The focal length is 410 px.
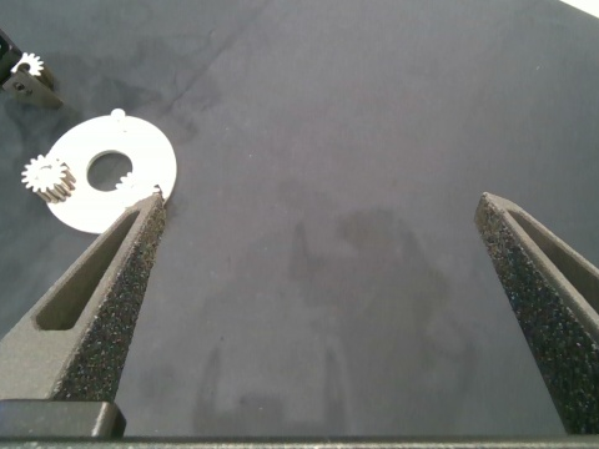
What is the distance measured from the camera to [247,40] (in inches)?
19.79

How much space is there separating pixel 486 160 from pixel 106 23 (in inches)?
19.25

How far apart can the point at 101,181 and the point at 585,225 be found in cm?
52.5

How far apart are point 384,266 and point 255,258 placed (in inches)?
5.18

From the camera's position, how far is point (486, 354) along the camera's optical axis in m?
0.39

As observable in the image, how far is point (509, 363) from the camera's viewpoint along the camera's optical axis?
393 millimetres

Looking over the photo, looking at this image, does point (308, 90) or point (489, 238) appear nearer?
point (489, 238)

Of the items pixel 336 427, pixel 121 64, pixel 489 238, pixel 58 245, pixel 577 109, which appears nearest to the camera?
pixel 489 238

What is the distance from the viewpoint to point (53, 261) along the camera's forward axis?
38.6cm

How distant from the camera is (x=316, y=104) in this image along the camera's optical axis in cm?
47.7

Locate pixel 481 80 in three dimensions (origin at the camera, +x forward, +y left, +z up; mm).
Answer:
(511, -225, 179)

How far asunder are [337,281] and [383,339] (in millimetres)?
70

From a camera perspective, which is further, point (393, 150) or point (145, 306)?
point (393, 150)

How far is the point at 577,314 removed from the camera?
0.08 m

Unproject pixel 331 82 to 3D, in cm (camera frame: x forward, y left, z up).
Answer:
(49.0, -3.8, 17.1)

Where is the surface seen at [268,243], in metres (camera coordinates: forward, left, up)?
(0.413, 0.032, -0.020)

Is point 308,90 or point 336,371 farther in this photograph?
point 308,90

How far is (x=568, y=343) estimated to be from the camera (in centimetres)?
8.4

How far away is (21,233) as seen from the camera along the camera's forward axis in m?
0.39

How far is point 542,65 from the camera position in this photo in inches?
20.80

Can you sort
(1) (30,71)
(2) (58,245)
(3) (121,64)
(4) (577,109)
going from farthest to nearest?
(4) (577,109)
(3) (121,64)
(1) (30,71)
(2) (58,245)

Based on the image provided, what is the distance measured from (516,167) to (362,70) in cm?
21.3

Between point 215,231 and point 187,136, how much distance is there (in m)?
0.12
